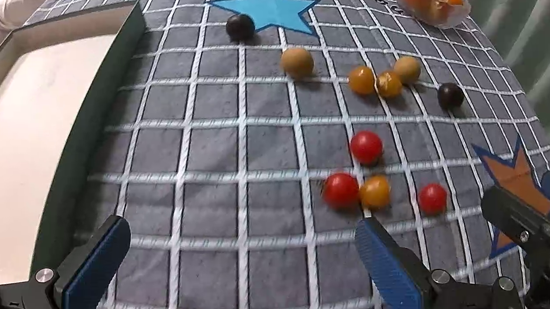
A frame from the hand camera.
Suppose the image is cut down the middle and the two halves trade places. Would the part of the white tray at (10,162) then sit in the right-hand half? yes
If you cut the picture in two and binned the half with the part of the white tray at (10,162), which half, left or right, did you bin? left
